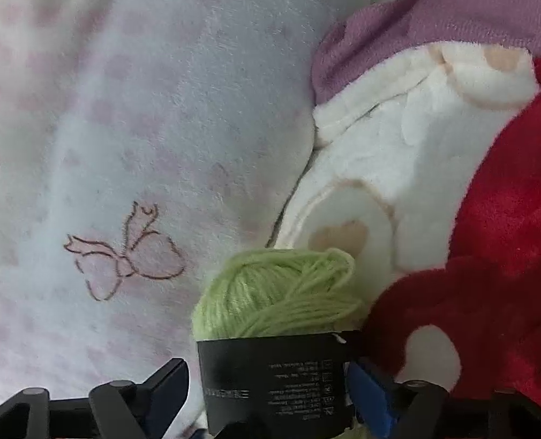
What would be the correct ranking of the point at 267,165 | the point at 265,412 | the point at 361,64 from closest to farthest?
1. the point at 265,412
2. the point at 361,64
3. the point at 267,165

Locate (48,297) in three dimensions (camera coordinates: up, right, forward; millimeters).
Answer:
(-50, -153, 240)

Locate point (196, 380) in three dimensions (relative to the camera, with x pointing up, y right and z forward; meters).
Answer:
(-0.112, -0.053, 0.261)

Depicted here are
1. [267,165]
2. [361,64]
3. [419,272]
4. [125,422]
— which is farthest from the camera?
[267,165]

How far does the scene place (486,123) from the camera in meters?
0.144

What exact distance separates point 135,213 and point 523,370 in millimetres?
203

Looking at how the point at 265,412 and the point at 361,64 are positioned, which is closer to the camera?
the point at 265,412

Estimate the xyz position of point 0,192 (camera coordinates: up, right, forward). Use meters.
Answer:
(0.024, -0.178, 0.220)

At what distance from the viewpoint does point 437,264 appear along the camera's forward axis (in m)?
0.153

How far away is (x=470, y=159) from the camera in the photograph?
149 mm

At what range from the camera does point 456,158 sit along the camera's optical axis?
155 millimetres

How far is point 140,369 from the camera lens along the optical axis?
0.827 feet

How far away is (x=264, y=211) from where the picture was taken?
0.233m

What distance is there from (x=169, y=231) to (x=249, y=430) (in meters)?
0.125

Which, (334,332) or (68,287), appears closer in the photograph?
(334,332)

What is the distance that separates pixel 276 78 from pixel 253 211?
3.02 inches

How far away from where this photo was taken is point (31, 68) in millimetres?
196

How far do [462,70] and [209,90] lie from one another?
12.4cm

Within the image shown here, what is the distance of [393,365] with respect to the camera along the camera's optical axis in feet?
0.521

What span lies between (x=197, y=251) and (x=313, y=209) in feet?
0.233

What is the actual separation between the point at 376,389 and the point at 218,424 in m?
0.069

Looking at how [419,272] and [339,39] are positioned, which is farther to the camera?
[339,39]

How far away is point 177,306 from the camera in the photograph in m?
0.239
